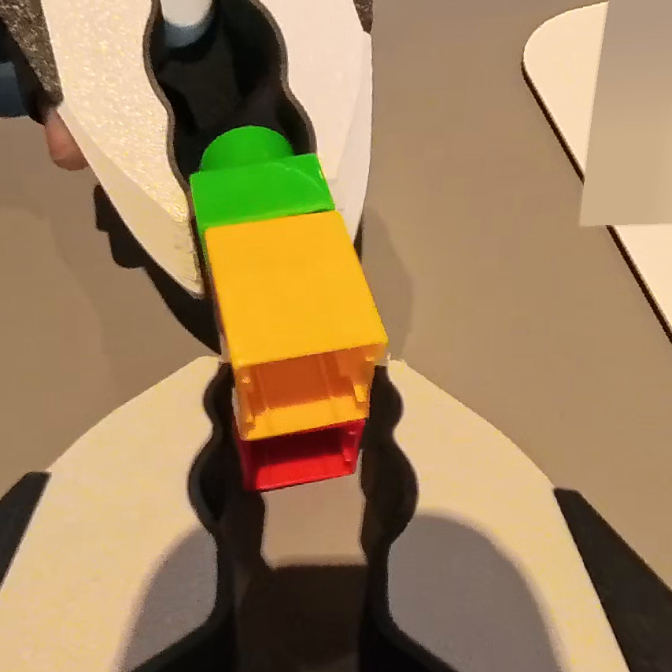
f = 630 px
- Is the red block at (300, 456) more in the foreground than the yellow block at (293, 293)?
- Nope.
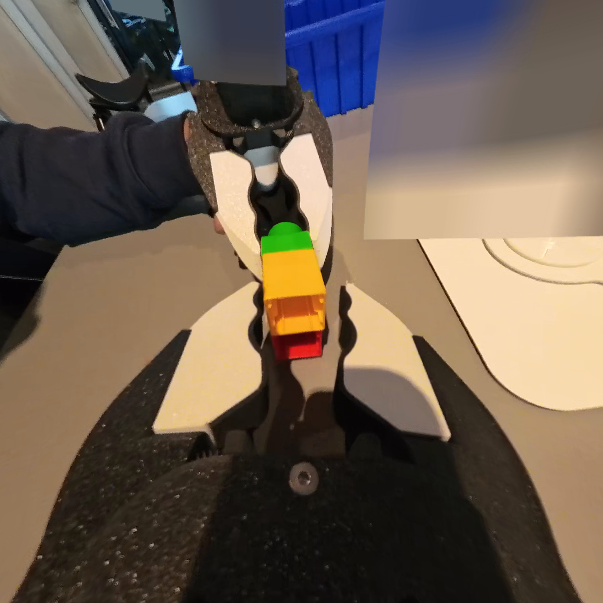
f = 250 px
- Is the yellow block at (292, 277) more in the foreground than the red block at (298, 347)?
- Yep.
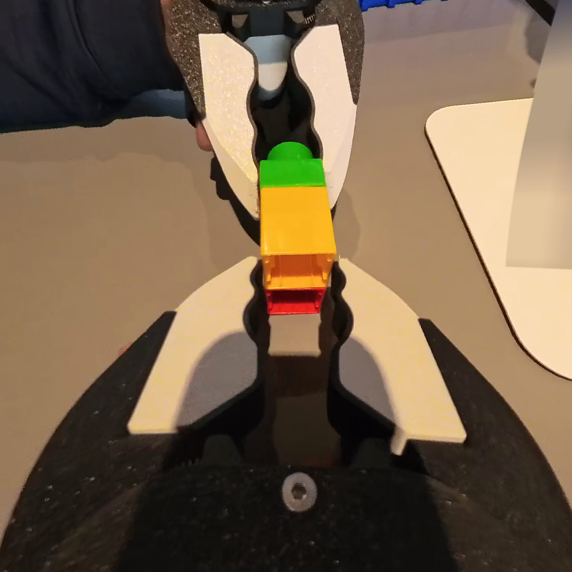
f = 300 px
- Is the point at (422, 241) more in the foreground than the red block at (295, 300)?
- Nope.
